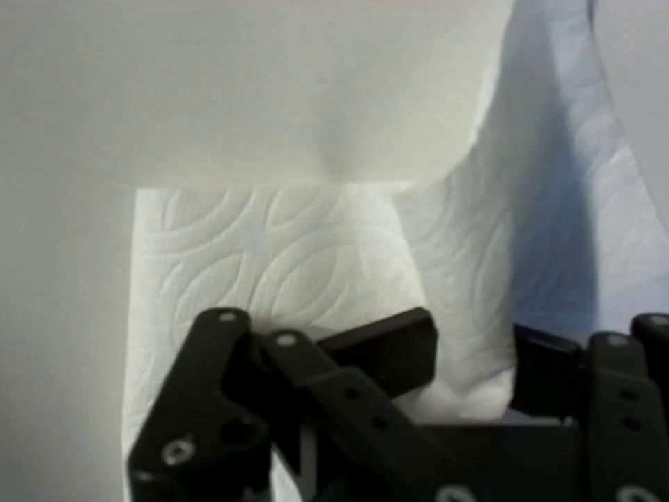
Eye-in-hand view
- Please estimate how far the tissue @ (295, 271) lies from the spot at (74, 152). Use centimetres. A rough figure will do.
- Around 7 cm
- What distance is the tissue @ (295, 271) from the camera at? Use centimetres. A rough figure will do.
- Around 15 cm
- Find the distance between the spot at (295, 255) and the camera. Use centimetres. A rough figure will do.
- Around 15 cm
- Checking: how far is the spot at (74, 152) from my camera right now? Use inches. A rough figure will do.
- Around 6 in
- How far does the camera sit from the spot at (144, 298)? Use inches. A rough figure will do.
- Around 6 in
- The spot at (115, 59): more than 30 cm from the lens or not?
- No
